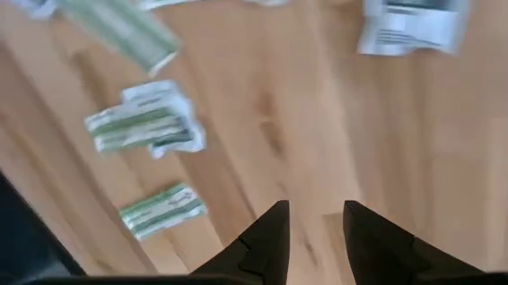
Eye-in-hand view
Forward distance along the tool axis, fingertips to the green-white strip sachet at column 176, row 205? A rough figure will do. About 12cm, forward only.
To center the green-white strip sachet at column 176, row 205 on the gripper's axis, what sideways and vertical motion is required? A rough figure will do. Move the gripper 11cm to the left and 7cm down.
